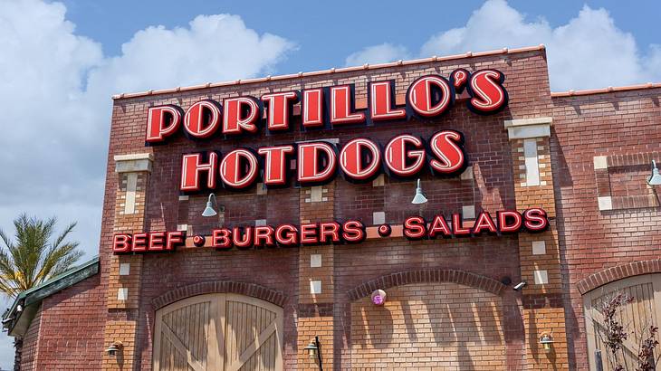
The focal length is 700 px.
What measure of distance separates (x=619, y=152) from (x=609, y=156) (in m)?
0.27

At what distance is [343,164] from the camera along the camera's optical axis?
59.7 feet

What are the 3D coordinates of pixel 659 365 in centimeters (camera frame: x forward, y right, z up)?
(1540, 721, -394)

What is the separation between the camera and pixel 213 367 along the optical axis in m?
18.0

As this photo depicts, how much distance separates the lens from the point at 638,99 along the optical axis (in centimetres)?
1720

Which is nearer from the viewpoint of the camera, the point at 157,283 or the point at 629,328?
the point at 629,328

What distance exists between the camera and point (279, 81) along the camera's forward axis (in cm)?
1994

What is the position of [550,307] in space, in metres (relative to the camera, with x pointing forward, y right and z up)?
(16.12, 5.04, -2.80)

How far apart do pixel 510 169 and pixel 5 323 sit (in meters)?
15.3

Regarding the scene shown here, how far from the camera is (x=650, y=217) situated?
1633 cm

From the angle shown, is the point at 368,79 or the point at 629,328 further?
the point at 368,79

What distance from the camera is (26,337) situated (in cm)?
2084

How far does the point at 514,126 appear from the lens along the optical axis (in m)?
17.5

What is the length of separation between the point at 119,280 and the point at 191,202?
287 cm

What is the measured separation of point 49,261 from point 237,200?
49.6ft

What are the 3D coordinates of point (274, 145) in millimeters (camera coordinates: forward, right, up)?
(19359, -1534, 1110)

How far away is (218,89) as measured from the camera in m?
20.4

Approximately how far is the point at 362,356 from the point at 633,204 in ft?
24.1

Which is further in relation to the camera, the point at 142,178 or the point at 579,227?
the point at 142,178

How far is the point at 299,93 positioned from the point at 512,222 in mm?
6850

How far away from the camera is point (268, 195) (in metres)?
18.9
